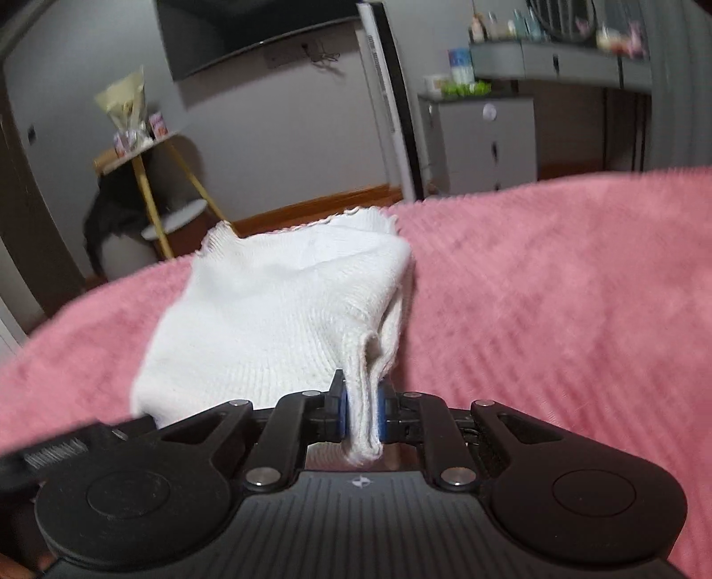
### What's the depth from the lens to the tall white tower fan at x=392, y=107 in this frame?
116.6 centimeters

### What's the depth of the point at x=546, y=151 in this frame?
144.1 centimeters

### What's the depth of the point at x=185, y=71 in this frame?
112.8 centimeters

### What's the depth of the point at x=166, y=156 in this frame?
144.1 centimeters

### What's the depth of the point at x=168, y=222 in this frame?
143.3 centimeters

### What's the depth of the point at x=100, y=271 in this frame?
142.9 centimeters

